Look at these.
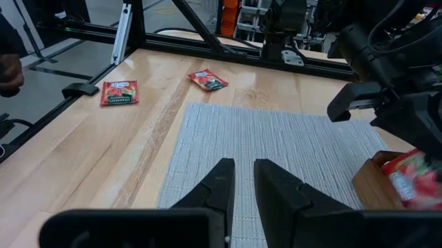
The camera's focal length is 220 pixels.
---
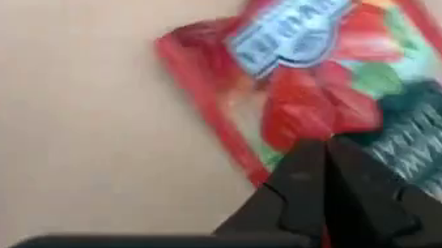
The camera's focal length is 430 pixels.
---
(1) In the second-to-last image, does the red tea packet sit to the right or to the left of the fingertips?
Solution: left
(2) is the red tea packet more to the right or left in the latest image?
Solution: right
